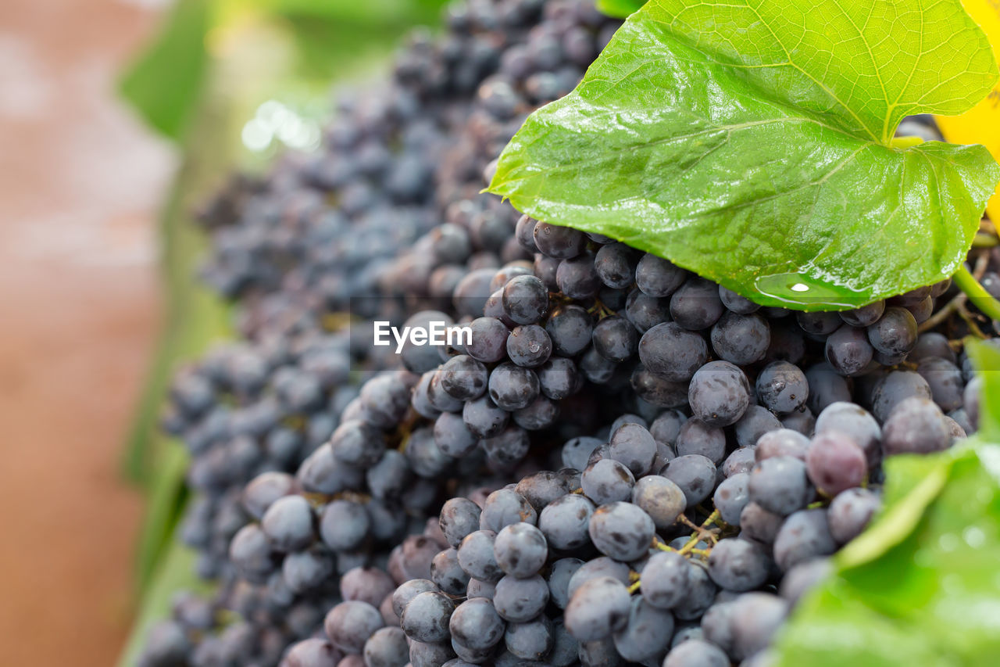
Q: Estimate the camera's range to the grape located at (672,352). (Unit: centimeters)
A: Around 24.2 cm.
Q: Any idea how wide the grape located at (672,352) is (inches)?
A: About 0.6 in.
